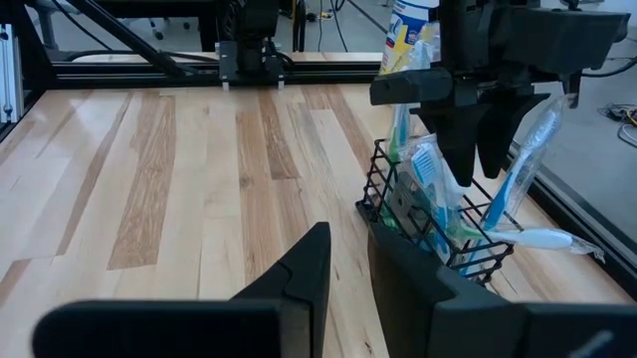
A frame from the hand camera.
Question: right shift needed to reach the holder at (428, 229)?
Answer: yes

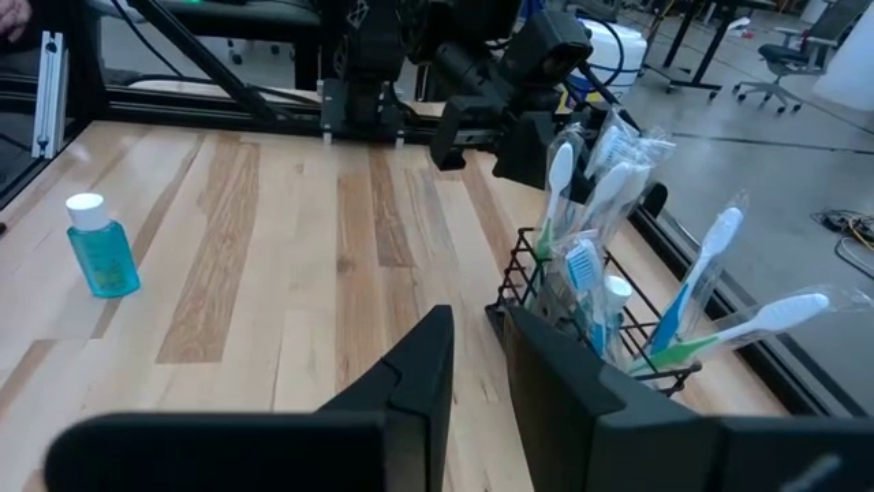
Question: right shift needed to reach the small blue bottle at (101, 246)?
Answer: no

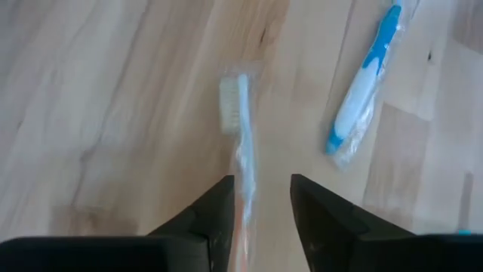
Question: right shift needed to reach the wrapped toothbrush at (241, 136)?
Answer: no

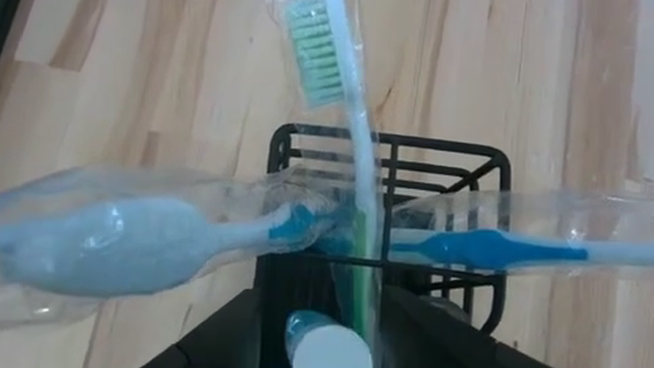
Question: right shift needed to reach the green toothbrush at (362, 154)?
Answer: yes

